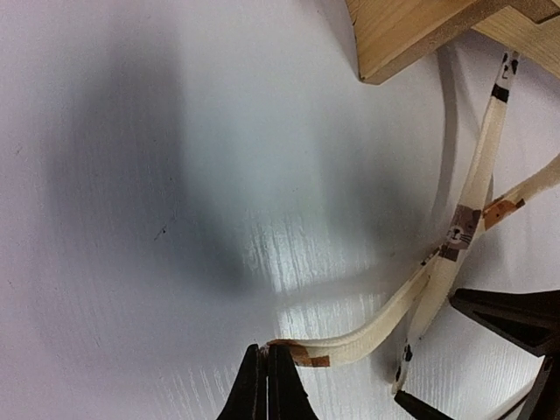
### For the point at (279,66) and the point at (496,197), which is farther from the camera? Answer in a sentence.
Comparing the point at (279,66) with the point at (496,197), the object at greater depth is the point at (496,197).

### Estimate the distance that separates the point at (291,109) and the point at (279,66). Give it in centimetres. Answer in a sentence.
The vector from the point at (291,109) to the point at (279,66) has a length of 1.9 cm.

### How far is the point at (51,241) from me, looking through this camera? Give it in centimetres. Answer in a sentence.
The camera depth at the point at (51,241) is 9.6 cm.

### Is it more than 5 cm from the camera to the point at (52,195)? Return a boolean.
true

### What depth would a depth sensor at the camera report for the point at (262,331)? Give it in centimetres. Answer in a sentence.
The point at (262,331) appears at a camera distance of 11.3 cm.

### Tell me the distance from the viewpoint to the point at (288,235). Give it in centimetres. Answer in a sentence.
The distance between the camera and the point at (288,235) comes out to 11.5 cm.

